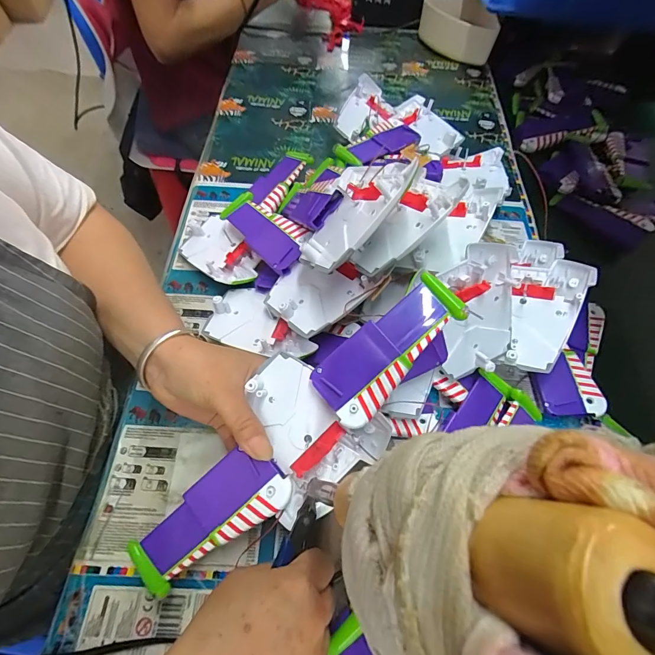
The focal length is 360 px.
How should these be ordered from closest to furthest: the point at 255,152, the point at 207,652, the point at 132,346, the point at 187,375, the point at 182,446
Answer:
the point at 207,652, the point at 187,375, the point at 132,346, the point at 182,446, the point at 255,152

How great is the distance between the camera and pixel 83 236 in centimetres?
31.9

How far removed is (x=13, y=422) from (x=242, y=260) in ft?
0.781

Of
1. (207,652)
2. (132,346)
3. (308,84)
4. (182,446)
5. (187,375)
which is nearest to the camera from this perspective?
(207,652)

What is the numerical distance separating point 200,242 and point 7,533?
30.1 centimetres

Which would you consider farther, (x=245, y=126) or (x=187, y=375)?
(x=245, y=126)

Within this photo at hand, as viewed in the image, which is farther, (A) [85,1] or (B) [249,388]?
(A) [85,1]

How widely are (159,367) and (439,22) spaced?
69.8 cm

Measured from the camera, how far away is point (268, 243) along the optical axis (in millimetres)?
359

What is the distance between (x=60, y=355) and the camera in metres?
0.233

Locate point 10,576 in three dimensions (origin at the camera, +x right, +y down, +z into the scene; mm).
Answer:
(-185, 145, 207)

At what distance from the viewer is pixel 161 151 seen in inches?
32.43

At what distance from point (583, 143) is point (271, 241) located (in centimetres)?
49.1

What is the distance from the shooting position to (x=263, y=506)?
25.0 cm

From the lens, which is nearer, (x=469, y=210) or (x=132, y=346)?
(x=132, y=346)

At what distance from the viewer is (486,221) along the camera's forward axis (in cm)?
32.4

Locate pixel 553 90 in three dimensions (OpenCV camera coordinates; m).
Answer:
(0.352, -0.369, 0.554)

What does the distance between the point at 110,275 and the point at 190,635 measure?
27.0 cm

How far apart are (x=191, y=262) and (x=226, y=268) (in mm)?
39

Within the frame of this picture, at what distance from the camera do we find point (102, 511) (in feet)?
0.960

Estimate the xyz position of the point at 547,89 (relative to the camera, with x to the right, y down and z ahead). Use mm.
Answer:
(357, -385, 575)

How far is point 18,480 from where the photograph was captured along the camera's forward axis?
211 mm

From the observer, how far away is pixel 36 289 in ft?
0.739
